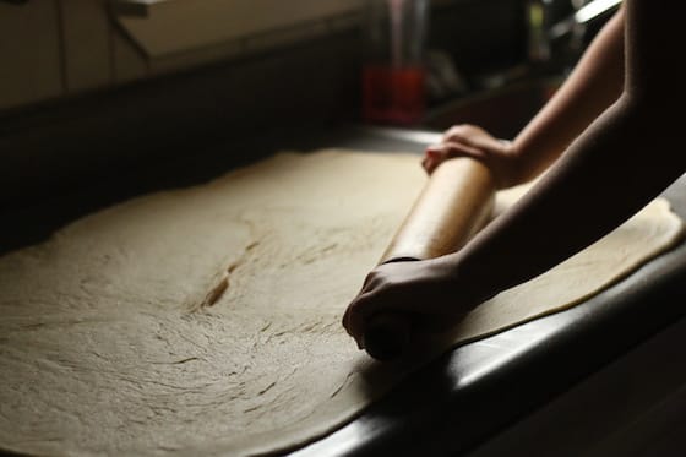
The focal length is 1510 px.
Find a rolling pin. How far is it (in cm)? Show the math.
Pixel: (433, 238)
Opposite edges: (371, 355), (474, 159)
Apparent size = √((474 - 371)² + (355 - 159)²) = 221 px
True size ≈ 24.9 cm
Distance = focal length · true size / apparent size = 1510 · 24.9 / 221 = 170.1 cm
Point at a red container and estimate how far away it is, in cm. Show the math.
Pixel: (392, 94)
Opposite edges: (363, 91), (424, 98)
Apparent size = √((424 - 363)² + (98 - 91)²) = 61 px
True size ≈ 9.8 cm
Distance = focal length · true size / apparent size = 1510 · 9.8 / 61 = 242.6 cm
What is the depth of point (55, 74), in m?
1.980
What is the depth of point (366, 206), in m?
1.974
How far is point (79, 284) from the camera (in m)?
1.744
